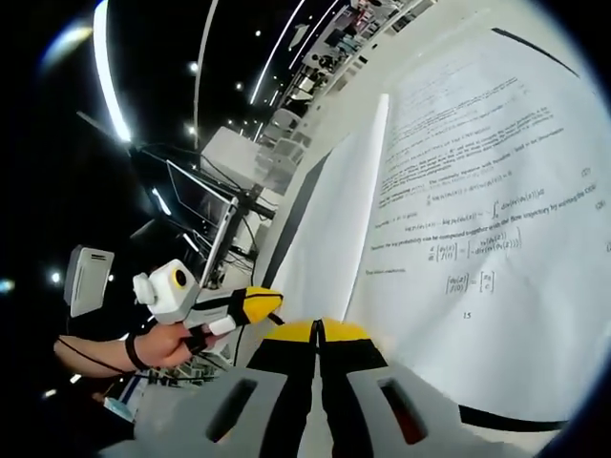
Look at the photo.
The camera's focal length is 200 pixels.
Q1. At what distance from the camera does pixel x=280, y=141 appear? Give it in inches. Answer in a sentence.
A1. The distance from the camera to pixel x=280, y=141 comes out to 121.7 inches.

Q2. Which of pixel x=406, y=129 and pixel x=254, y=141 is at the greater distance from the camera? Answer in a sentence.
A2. Comparing pixel x=254, y=141 and pixel x=406, y=129, the more distant object is pixel x=254, y=141.

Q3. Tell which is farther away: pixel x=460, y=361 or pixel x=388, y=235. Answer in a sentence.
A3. Looking at pixel x=460, y=361 and pixel x=388, y=235, the one further back is pixel x=388, y=235.

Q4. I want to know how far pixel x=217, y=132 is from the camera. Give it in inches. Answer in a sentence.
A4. The image puts pixel x=217, y=132 at a depth of 163.6 inches.

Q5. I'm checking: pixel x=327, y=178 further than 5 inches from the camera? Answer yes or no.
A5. yes

